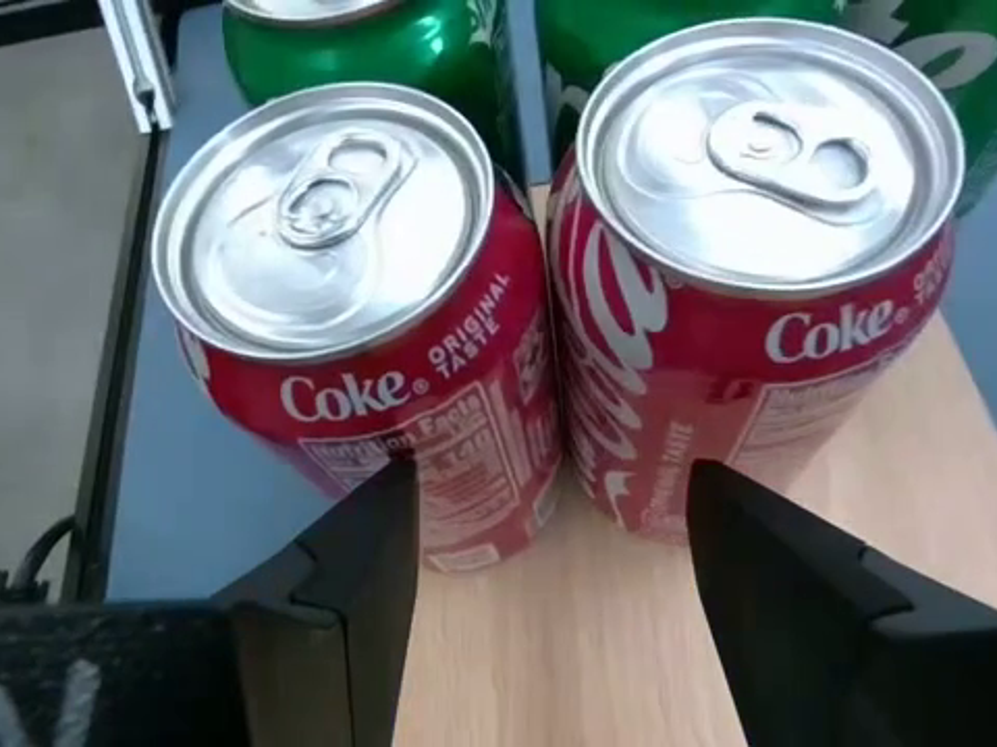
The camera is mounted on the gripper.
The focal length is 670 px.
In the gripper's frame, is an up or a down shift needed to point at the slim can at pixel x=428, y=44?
up
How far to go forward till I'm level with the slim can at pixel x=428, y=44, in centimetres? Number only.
4.9
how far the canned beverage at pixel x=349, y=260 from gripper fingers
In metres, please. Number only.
0.049
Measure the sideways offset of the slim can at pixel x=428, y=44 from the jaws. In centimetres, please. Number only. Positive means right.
-2.5
